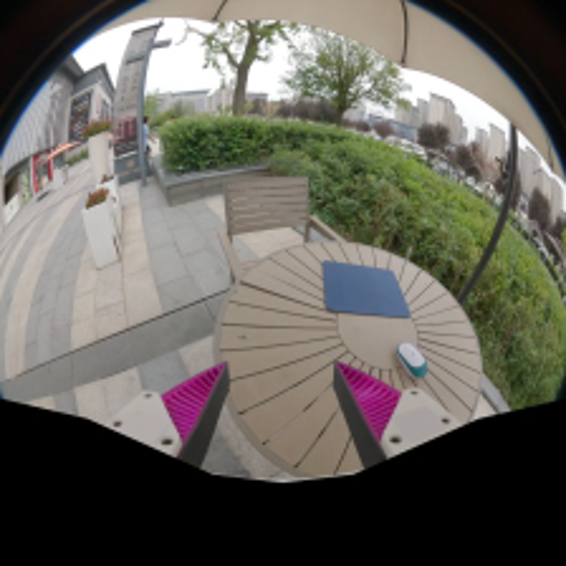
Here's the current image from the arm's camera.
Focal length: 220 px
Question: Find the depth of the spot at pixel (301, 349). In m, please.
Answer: approx. 0.456 m

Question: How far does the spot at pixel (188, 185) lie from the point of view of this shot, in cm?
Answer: approx. 263.2 cm

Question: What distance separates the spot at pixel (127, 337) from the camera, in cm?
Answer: approx. 116.0 cm

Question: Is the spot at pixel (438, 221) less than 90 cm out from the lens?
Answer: no

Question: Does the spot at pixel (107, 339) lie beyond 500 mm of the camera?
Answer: yes

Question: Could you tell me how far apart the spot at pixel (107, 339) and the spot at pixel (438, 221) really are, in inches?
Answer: approx. 110.1 in

